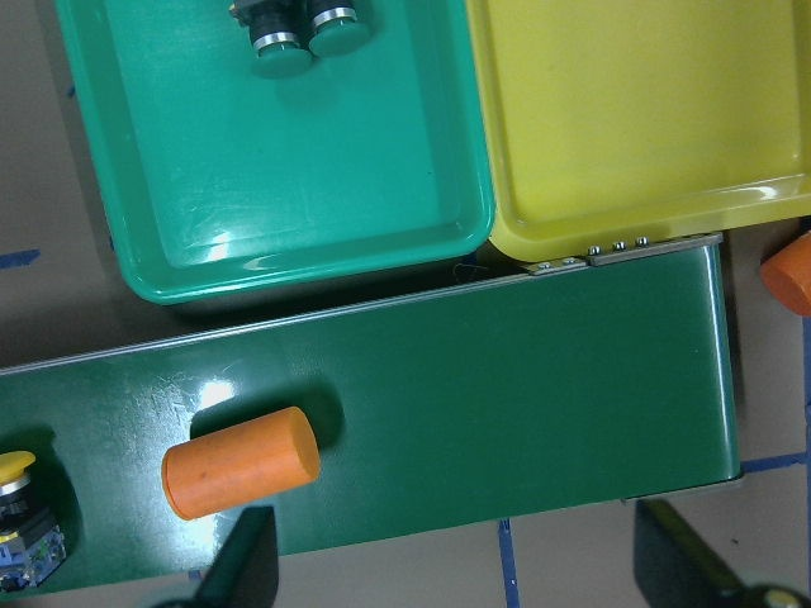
Q1. What's the horizontal offset of the yellow-capped button from the tool tip in this view?
A. right 24.7 centimeters
B. left 24.7 centimeters
A1. B

Q2. With 10 centimeters more along my pointing direction, would I still be short of the yellow-capped button?
A. No
B. Yes
A2. B

